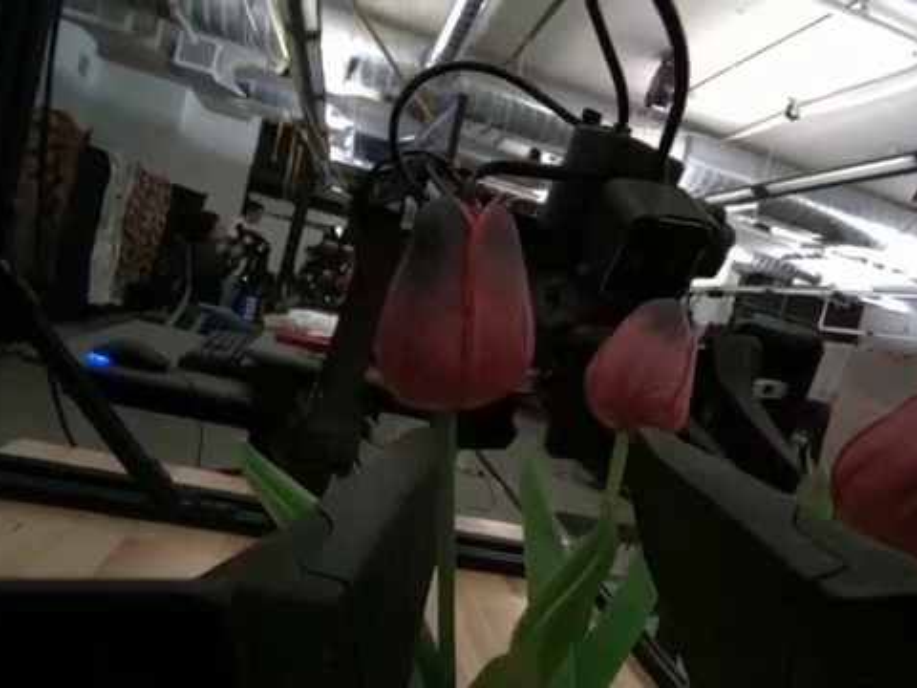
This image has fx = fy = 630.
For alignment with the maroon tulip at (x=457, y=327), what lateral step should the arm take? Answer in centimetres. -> Left: 1.5 cm
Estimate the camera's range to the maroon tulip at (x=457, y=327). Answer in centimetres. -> ~12.3 cm
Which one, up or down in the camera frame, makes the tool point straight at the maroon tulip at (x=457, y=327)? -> Up
